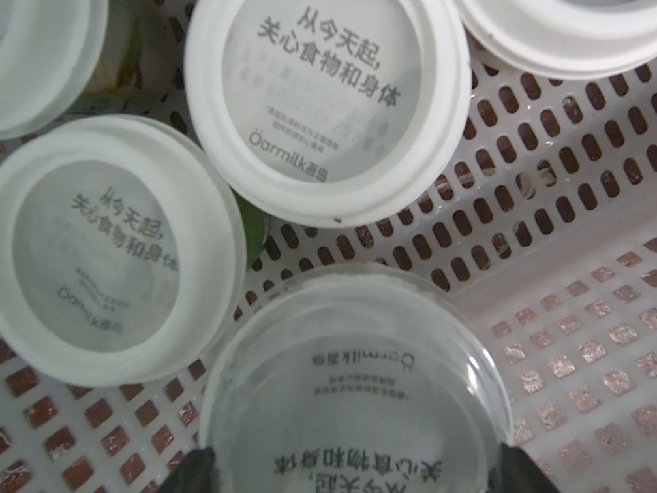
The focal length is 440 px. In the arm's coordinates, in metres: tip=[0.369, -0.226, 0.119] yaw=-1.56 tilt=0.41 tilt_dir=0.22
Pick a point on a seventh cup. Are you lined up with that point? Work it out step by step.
Seventh cup: pixel (358, 422)
Spot straight below the gripper: (352, 465)
Offset right in the image ~ 0.001 m
Offset up in the image ~ 0.013 m
Image right, in the arm's axes = (cos(yaw), sin(yaw)) = (cos(-1.56), sin(-1.56)) = (0.011, -1.000)
Image up, in the arm's axes = (-sin(yaw), cos(yaw)) = (1.000, 0.011)
Move = offset right * image right + offset up * image up = 0.001 * (0.011, -1.000) + 0.013 * (1.000, 0.011) = (0.013, -0.001) m
Goal = tip + move = (0.369, -0.226) + (0.013, -0.001) = (0.382, -0.227) m
Distance to move = sqrt(0.013**2 + (-0.001)**2) = 0.013 m
Lined up (within 0.02 m)? 0.013 < 0.02, so yes
